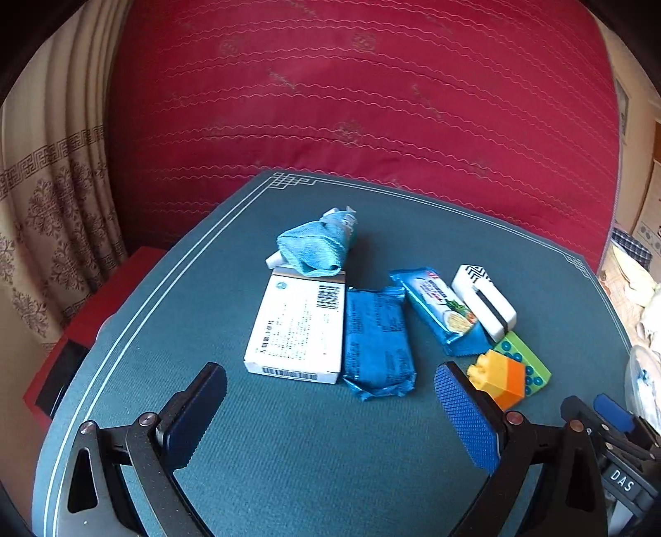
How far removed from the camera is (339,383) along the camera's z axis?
6.89 inches

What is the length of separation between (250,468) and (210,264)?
20.2 centimetres

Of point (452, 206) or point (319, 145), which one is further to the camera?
point (319, 145)

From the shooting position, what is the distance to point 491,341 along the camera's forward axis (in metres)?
0.201

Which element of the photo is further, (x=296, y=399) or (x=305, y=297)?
(x=305, y=297)

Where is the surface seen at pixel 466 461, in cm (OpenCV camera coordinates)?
(9.5, 12.1, 13.3)

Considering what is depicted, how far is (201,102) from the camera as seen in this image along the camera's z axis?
16.96 inches

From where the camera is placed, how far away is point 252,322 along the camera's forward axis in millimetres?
205

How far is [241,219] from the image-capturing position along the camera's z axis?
319 millimetres

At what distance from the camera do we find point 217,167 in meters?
0.526

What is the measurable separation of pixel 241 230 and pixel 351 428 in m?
0.256

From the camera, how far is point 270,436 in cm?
14.1

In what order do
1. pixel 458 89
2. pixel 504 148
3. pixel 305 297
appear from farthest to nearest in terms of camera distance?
1. pixel 504 148
2. pixel 458 89
3. pixel 305 297

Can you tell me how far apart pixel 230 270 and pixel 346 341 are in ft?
0.469

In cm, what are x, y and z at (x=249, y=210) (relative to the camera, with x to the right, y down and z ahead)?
(-11.8, -11.5, 33.8)

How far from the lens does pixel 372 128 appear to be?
467 mm

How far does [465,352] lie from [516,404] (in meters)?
0.072

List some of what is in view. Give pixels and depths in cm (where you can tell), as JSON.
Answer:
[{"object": "white box", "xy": [297, 329], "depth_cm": 18.0}, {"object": "white case", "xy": [483, 304], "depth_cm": 18.2}, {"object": "rolled blue cloth", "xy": [316, 248], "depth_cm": 19.6}, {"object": "curtain", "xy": [45, 186]}, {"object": "green brick", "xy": [524, 366], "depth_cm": 15.7}, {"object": "orange-yellow brick", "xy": [500, 378], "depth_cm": 15.0}]
